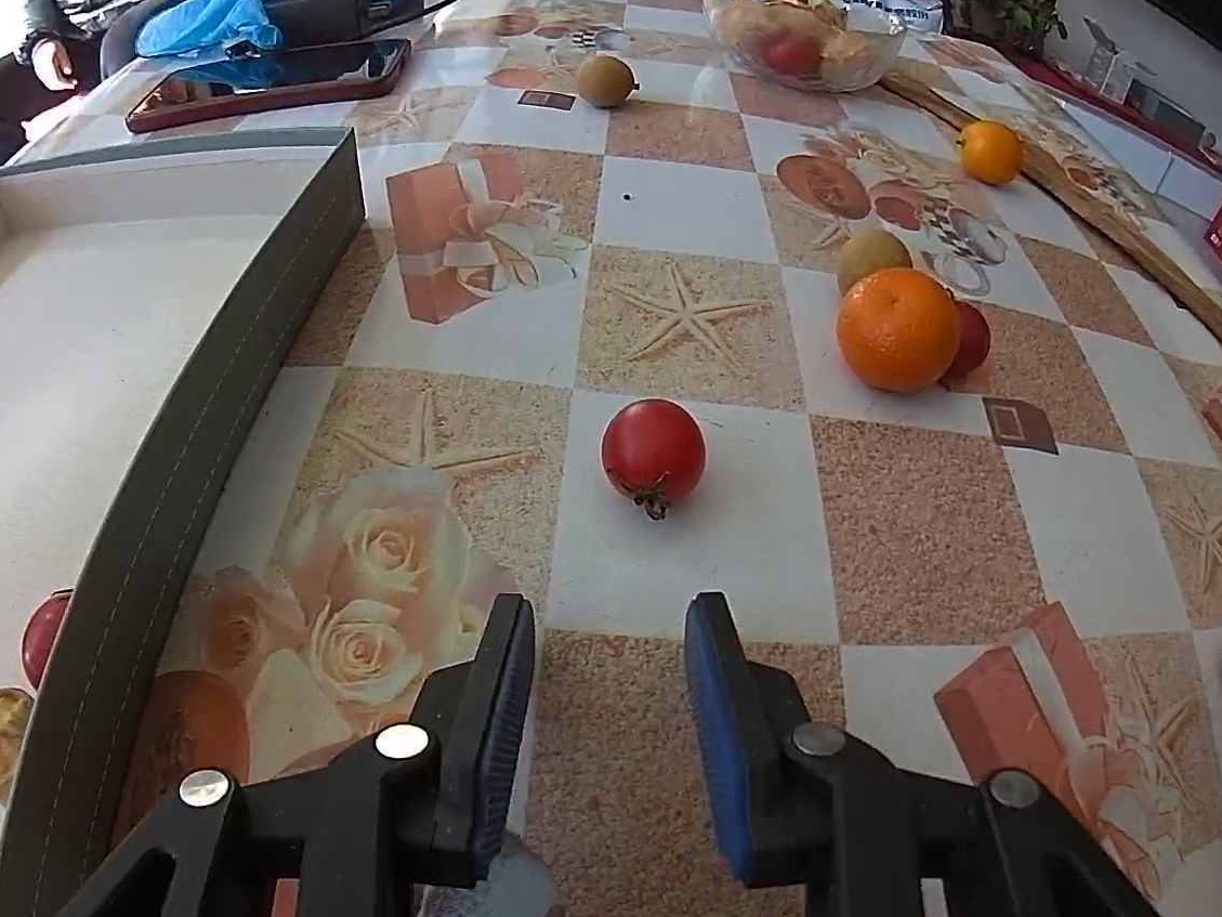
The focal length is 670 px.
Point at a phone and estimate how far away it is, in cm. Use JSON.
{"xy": [265, 87], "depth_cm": 28.5}
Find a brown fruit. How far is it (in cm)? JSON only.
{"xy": [605, 79], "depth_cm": 27.0}
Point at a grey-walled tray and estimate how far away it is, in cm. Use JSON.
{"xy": [233, 369], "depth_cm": 14.3}
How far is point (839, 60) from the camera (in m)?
0.302
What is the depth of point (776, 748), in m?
0.076
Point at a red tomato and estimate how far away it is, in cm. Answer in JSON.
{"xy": [654, 450], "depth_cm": 13.9}
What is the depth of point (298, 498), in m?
0.145
